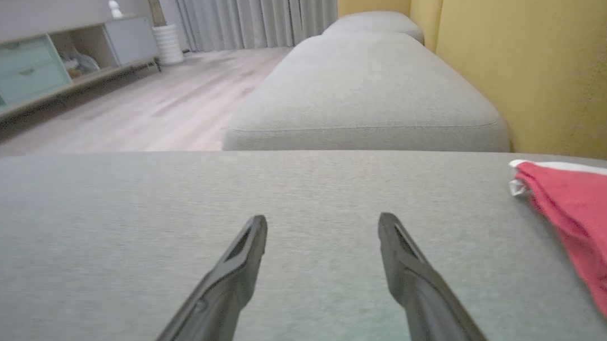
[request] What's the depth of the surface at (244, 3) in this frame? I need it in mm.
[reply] The depth is 3389 millimetres.
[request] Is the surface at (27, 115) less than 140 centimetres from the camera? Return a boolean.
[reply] false
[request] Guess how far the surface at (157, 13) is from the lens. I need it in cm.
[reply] I'd say 302.7 centimetres.
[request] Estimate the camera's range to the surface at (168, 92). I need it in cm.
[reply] Roughly 216.3 centimetres from the viewpoint.
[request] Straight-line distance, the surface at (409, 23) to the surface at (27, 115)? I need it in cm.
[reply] 267.4 centimetres
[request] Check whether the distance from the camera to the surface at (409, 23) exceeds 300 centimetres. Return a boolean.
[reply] false
